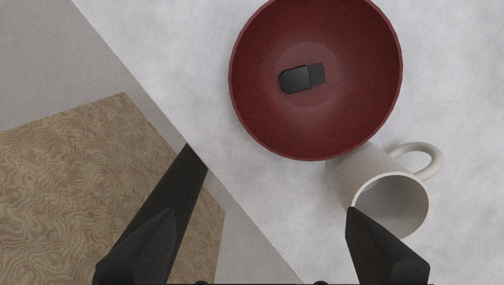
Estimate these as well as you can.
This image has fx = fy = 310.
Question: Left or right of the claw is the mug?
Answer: right

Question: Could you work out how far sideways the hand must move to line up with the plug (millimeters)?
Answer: right by 45 mm

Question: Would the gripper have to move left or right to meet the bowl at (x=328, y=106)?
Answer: right

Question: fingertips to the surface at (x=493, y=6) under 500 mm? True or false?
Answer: true

